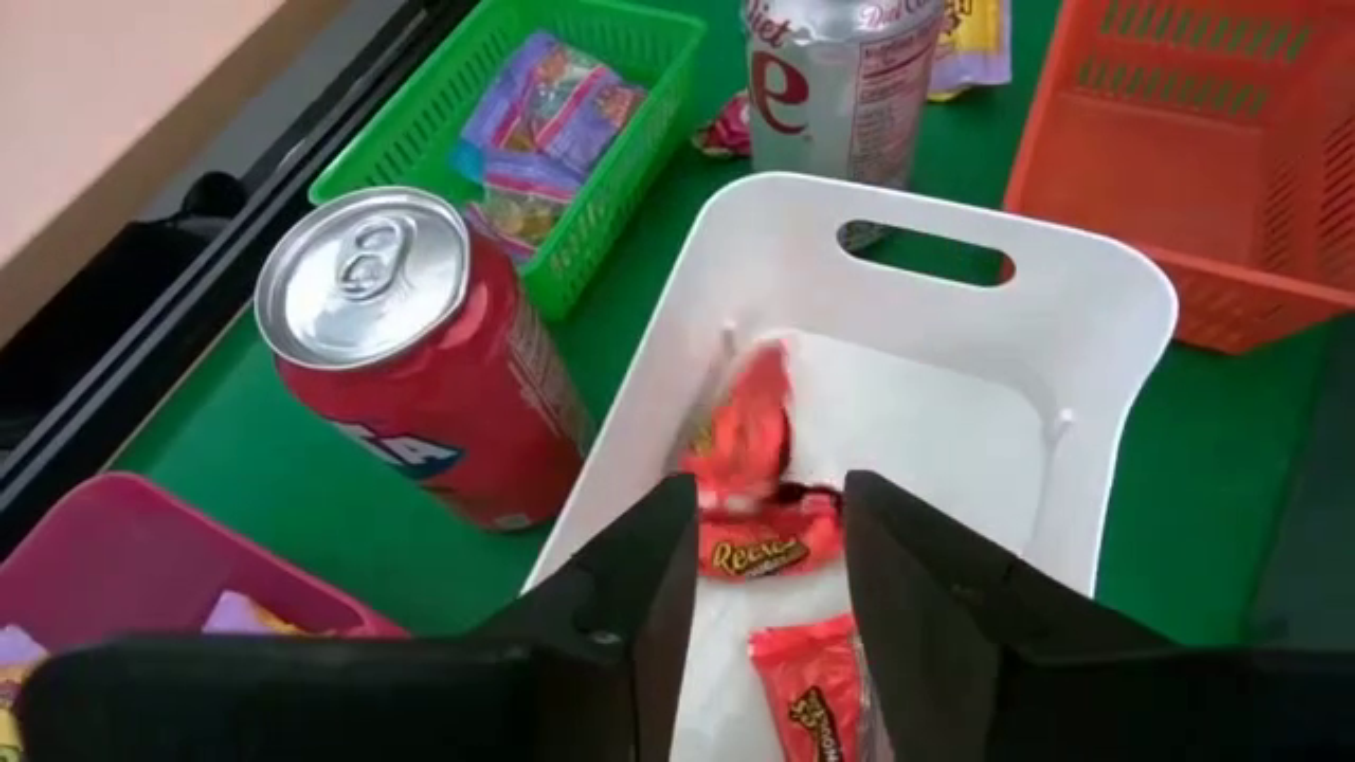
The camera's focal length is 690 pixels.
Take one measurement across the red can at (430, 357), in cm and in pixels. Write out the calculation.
Physical size ≈ 6.1 cm
Endpoints: (368, 448), (503, 253)
Apparent size = sqrt((503 - 368)^2 + (448 - 253)^2) = 237 px
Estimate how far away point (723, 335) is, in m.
0.256
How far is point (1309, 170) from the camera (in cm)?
26.3
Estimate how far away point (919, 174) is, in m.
0.318
